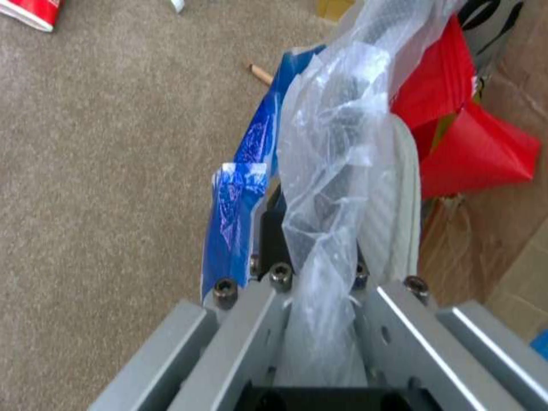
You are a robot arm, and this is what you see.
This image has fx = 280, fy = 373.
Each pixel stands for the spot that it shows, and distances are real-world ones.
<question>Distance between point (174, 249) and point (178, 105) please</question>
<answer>176 millimeters</answer>
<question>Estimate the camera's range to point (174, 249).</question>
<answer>366 millimeters</answer>
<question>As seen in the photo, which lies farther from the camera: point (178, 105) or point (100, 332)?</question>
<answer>Point (178, 105)</answer>
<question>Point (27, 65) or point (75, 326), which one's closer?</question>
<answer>Point (75, 326)</answer>
